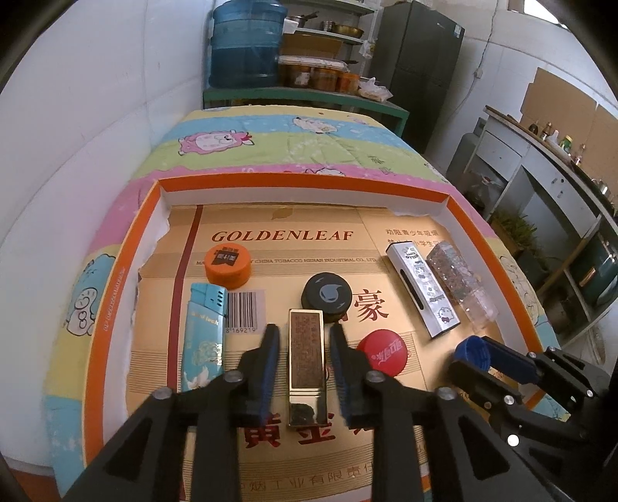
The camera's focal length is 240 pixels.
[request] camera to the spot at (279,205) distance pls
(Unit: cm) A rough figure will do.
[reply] 21 cm.
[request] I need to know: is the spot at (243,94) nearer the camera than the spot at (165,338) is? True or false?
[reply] False.
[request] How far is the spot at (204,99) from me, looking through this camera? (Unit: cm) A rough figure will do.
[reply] 61 cm.
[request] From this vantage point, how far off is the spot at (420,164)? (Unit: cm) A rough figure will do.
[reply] 36 cm.
